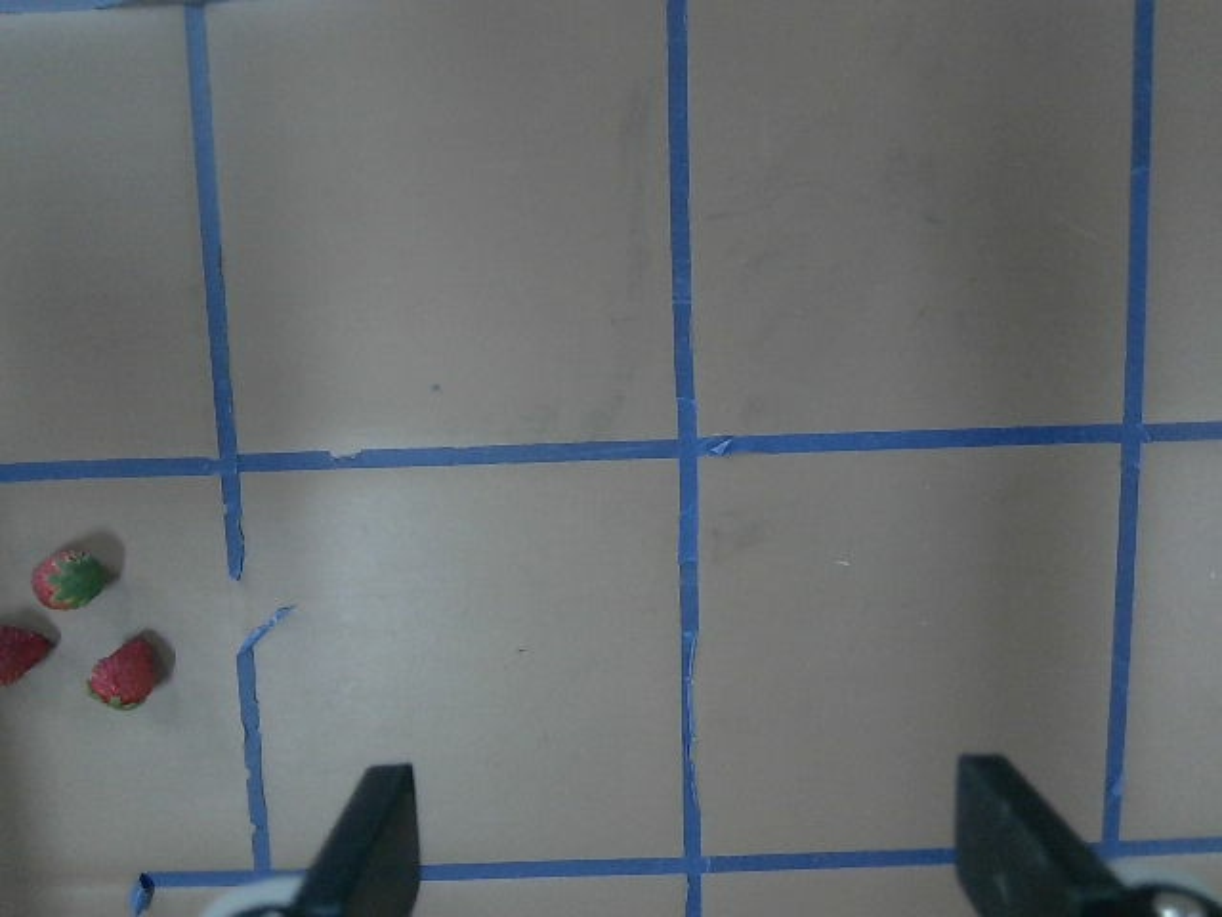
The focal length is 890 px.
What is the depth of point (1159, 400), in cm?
46.7
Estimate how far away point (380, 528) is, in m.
0.476
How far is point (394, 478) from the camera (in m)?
0.473
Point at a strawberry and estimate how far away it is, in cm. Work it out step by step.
Location: (125, 677)
Edge pixels: (110, 653), (143, 700)
Apparent size = sqrt((143 - 110)^2 + (700 - 653)^2) = 57 px
True size: about 3.0 cm
Distance from the camera = focal length * true size / apparent size = 890 * 3.0 / 57 = 46.8 cm
